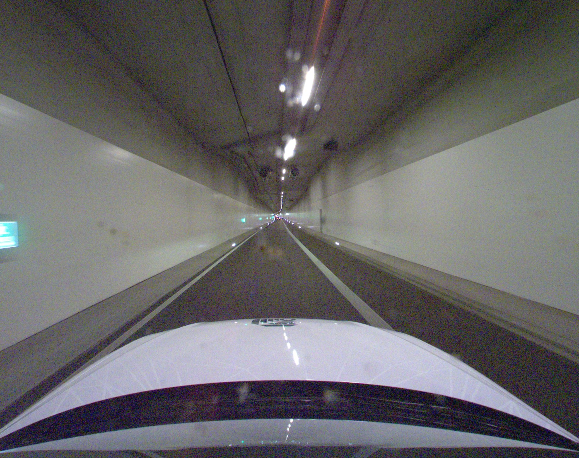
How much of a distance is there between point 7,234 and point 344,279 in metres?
6.09

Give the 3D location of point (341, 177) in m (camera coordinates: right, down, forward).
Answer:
(3.14, -3.14, 16.84)

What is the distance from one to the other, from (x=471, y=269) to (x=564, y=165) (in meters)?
2.76

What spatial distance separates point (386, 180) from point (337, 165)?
761cm

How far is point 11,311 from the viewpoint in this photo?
119 inches

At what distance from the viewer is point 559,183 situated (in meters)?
4.34

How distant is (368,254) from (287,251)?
3.55 m

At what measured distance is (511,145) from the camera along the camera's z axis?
5053 millimetres

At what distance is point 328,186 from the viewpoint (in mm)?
21014

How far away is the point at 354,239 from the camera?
593 inches

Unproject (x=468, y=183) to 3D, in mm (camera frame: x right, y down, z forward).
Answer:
(3888, -992, 6219)

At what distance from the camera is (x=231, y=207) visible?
1988 cm

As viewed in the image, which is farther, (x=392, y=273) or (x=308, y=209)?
(x=308, y=209)

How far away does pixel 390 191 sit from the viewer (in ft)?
32.8

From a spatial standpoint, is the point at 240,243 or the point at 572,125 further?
the point at 240,243

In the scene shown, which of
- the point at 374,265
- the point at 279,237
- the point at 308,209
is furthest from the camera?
the point at 308,209

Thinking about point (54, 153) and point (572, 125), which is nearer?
point (54, 153)

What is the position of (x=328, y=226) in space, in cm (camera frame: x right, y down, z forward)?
(303, -22, 2220)

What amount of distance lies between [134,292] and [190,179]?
18.7 ft

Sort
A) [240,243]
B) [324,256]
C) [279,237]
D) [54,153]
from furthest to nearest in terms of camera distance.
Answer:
1. [279,237]
2. [240,243]
3. [324,256]
4. [54,153]

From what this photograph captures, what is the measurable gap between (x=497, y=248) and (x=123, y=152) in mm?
7906

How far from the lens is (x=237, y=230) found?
22430 millimetres

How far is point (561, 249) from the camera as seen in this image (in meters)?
4.41
